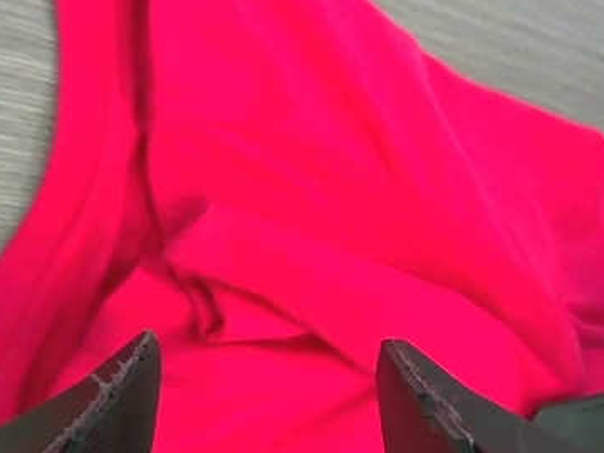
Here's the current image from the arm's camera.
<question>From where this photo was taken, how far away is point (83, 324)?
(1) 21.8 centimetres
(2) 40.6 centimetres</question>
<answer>1</answer>
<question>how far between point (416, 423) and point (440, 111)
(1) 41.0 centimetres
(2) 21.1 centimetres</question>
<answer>2</answer>
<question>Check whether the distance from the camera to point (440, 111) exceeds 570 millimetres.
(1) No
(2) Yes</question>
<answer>1</answer>
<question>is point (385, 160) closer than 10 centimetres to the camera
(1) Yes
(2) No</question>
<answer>2</answer>
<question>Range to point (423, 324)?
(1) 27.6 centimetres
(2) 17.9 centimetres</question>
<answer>1</answer>
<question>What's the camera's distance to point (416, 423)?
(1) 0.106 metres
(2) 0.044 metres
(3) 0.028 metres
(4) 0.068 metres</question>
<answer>1</answer>
